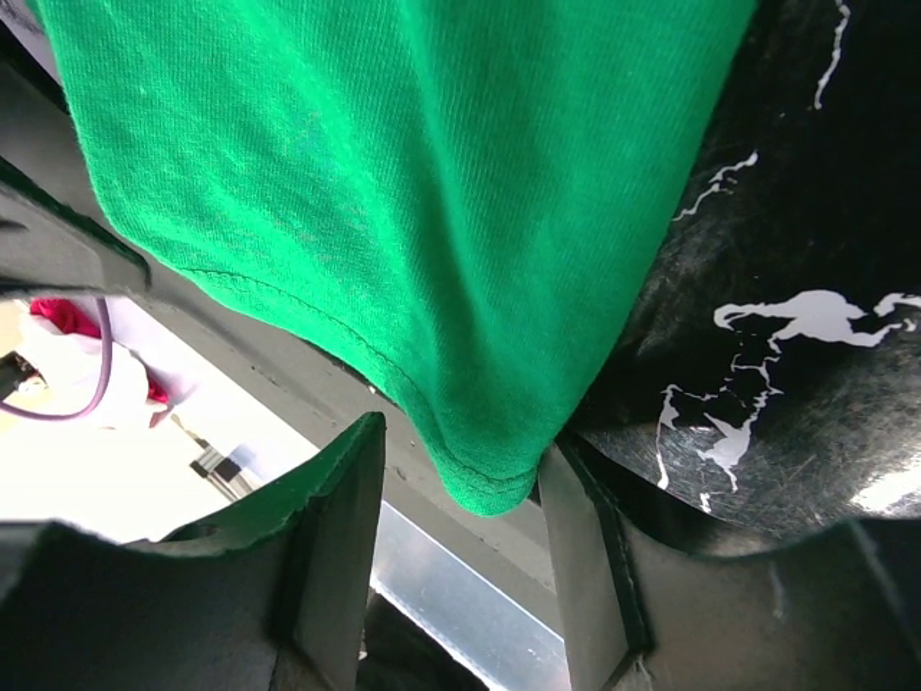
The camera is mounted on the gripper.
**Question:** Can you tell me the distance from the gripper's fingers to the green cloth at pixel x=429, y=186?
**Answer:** 2.9in

